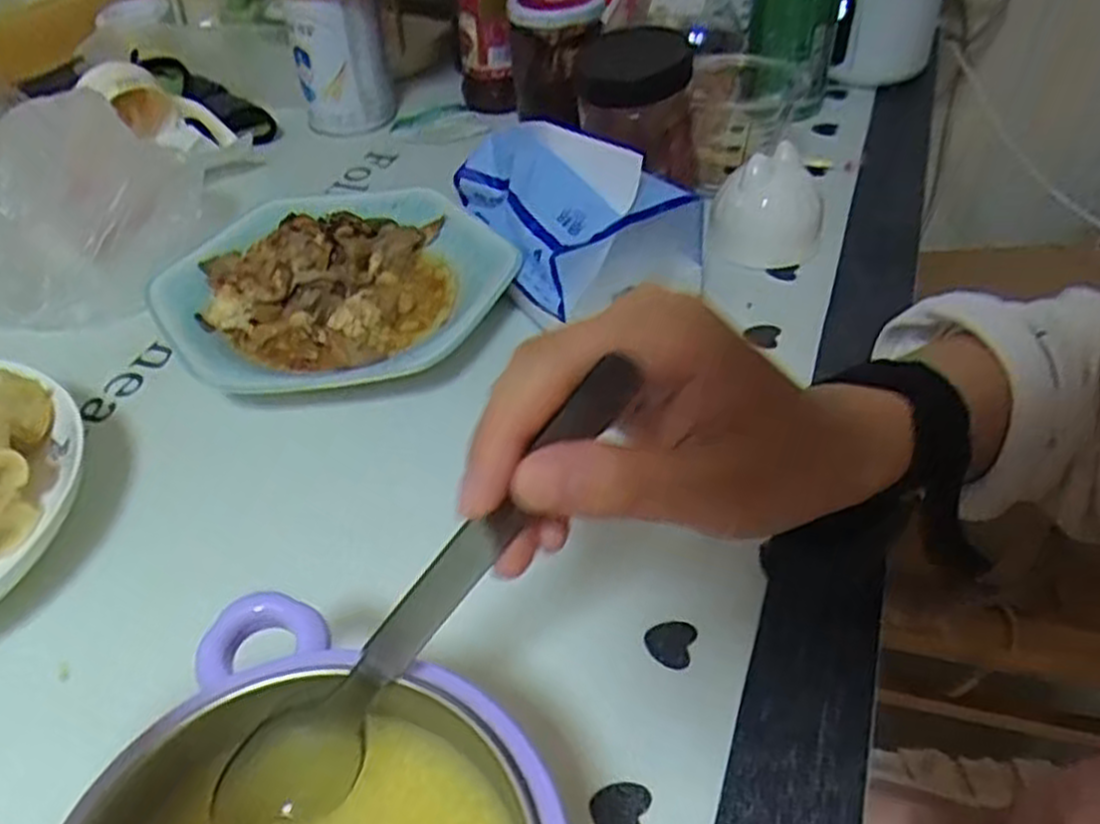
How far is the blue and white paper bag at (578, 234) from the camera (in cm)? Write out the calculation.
Opposite edges: (459, 201), (702, 201)
Real size ≈ 14.0 cm
Size in the image = 702 - 459 = 243 px
Focal length ≈ 800 px
Distance = focal length * real size / size in the image = 800 * 14.0 / 243 = 46.1 cm
